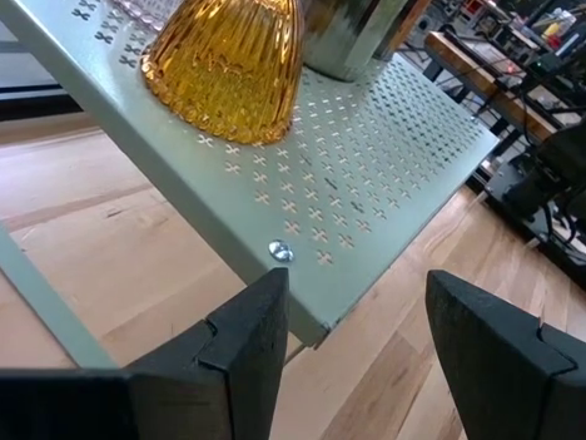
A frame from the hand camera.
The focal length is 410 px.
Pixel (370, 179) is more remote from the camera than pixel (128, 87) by 4.1 centimetres.
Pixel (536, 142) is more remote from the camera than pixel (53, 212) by 109.5 centimetres.
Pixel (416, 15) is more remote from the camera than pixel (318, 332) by 19.9 centimetres.
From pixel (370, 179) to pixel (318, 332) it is 9.8 centimetres.
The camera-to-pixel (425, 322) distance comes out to 38.3 centimetres.
